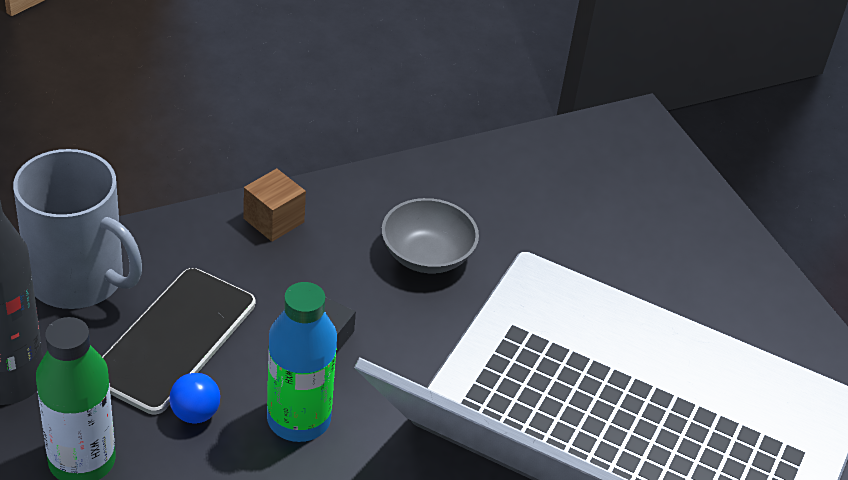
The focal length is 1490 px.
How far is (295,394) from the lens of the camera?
1.141 meters

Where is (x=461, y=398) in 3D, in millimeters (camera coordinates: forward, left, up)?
(1213, -31, -129)

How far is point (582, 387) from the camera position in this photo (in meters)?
1.232

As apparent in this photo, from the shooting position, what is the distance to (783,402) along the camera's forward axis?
1.241 meters

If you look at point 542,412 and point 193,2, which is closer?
point 542,412

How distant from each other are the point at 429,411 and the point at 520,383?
190 mm

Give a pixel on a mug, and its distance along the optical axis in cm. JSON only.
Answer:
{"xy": [75, 241], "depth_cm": 120.7}

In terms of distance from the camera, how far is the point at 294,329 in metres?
1.106

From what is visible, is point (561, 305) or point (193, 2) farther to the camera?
point (193, 2)

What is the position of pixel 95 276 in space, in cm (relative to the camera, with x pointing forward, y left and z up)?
(124.4, 27.4, -3.0)

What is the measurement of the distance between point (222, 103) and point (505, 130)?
45.69 inches

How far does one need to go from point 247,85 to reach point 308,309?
60.94 inches

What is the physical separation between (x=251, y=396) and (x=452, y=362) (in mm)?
168

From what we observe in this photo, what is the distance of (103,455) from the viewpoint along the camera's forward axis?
1125 millimetres

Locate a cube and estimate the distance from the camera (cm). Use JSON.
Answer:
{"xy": [274, 204], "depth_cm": 131.6}

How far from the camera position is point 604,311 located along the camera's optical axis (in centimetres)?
129.7

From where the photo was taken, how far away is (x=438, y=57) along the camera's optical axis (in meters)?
2.696

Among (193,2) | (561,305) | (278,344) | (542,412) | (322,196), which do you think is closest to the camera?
(278,344)

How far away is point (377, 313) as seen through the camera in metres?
1.288
